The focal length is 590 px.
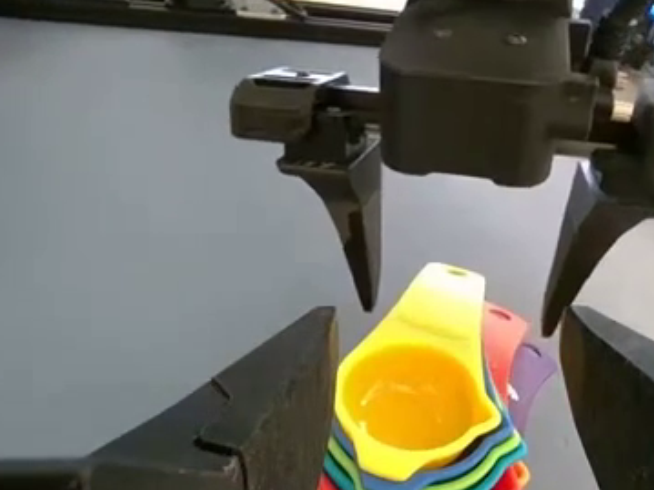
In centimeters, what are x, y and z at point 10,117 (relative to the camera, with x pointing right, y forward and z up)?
(-21.5, 44.1, 8.8)

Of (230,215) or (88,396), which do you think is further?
(230,215)

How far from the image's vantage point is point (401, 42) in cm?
16.1

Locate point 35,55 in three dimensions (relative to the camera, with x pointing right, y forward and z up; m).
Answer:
(-0.234, 0.518, 0.154)

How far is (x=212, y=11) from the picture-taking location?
0.60 metres

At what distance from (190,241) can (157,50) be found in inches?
10.61

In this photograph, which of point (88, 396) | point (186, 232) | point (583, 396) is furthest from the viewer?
point (186, 232)

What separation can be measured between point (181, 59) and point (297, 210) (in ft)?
0.77

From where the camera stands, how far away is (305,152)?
0.22 meters

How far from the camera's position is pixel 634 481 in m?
0.08

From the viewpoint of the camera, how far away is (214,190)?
16.04 inches

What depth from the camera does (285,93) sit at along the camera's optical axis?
0.22 meters

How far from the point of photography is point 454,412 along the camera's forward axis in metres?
0.20

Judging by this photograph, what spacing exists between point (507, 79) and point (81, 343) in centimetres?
24.0

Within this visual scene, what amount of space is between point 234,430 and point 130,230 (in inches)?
12.55

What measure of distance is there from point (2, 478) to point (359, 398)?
0.18 metres

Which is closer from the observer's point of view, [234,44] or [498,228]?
[498,228]

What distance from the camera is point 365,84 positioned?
56.7cm

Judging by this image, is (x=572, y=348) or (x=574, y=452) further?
(x=574, y=452)

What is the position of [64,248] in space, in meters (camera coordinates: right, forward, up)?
(-0.141, 0.347, -0.002)

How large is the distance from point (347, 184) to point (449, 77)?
83mm

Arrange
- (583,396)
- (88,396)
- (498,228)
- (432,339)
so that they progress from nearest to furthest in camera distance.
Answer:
1. (583,396)
2. (432,339)
3. (88,396)
4. (498,228)

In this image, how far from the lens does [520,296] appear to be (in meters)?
0.36
